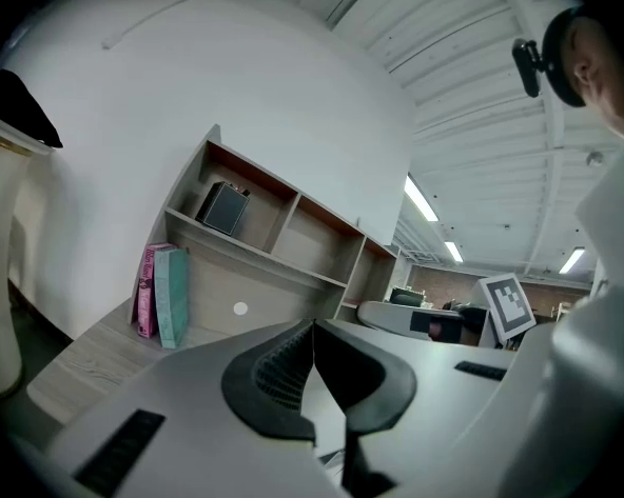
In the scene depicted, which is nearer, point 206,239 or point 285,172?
point 206,239

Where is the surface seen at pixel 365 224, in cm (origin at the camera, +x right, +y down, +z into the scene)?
(26.5, -12.0, 76.1)

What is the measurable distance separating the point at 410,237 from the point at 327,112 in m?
4.28

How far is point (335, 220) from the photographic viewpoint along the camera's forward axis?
571 millimetres

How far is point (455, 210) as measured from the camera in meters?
2.20

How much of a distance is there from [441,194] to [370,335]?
3.03 m

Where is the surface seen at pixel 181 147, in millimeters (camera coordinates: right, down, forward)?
(-438, -338, 385)

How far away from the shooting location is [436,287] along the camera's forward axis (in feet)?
14.01

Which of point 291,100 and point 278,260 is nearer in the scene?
point 278,260

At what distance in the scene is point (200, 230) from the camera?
0.44 metres

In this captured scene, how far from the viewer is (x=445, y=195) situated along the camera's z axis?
6.724 ft

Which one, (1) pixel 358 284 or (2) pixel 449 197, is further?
(2) pixel 449 197

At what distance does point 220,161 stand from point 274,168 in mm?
194

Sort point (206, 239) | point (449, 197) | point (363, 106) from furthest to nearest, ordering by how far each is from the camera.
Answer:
point (449, 197), point (363, 106), point (206, 239)

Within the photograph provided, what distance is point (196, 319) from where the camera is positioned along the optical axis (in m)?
0.46

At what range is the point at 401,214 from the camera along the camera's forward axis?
3.15 m

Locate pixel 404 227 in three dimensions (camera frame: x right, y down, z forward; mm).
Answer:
(2326, -523, 3659)

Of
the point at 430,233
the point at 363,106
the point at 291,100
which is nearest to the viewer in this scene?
the point at 291,100

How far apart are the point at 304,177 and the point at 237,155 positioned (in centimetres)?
29.2

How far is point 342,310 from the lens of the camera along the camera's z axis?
0.74m

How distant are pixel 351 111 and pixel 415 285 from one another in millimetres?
5719

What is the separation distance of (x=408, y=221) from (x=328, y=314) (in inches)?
140.25

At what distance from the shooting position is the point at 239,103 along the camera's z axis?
1.464 feet
